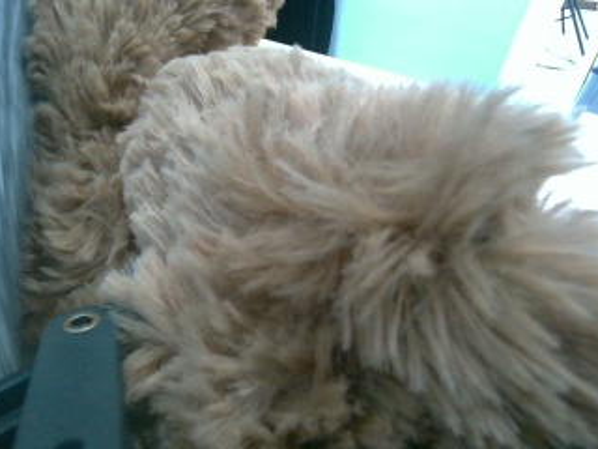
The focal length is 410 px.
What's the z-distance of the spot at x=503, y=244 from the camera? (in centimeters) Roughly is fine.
Depth: 7 centimeters.
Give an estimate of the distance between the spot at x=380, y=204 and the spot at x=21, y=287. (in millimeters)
Somewhere around 88 millimeters.
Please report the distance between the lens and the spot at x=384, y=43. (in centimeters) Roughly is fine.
Estimated at 174 centimeters.
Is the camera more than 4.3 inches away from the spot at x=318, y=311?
no
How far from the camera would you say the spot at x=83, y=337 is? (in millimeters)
That's 68 millimeters.
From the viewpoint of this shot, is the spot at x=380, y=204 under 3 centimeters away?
no
